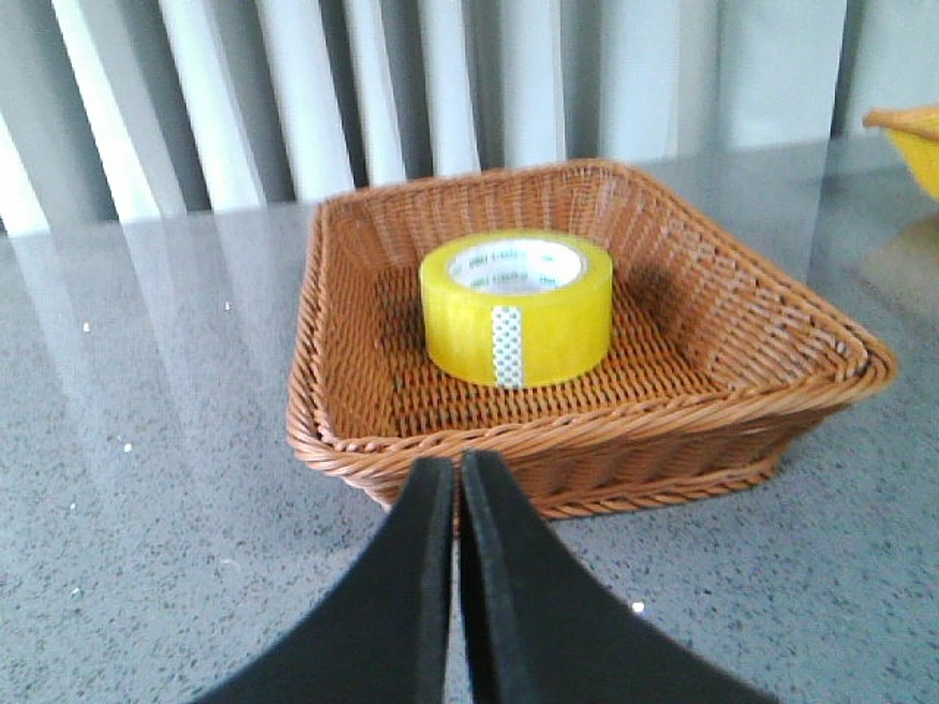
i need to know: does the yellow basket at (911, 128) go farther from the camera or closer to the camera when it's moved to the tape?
closer
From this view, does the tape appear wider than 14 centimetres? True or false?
false
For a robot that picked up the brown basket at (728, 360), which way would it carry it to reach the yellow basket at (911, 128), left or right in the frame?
right
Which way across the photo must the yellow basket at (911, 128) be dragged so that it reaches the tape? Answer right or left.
left
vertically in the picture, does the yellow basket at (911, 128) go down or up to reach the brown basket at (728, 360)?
down
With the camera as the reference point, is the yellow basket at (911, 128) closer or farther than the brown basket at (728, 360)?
farther
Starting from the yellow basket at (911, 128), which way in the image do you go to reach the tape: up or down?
down
